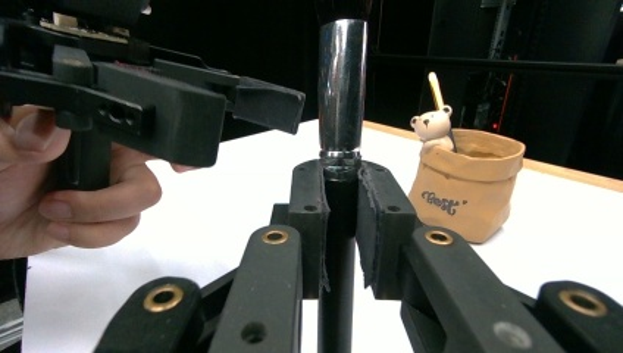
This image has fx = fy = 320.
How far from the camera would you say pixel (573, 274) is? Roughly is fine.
0.23 meters
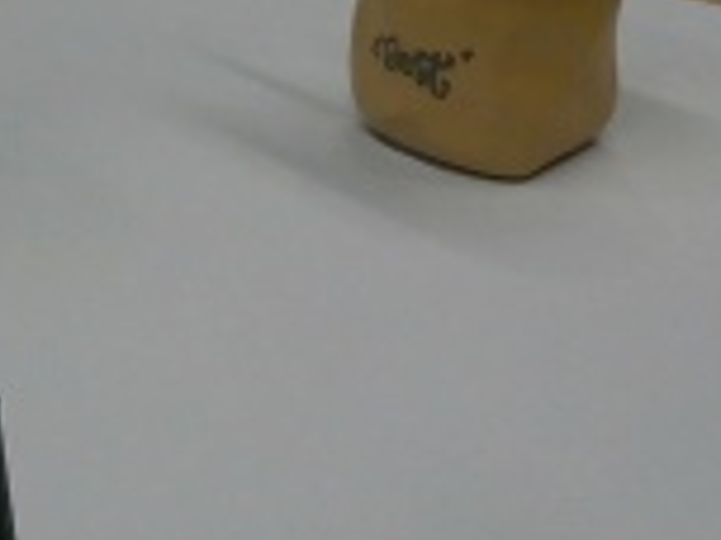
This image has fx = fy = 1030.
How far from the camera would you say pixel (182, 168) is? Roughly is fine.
0.33 meters
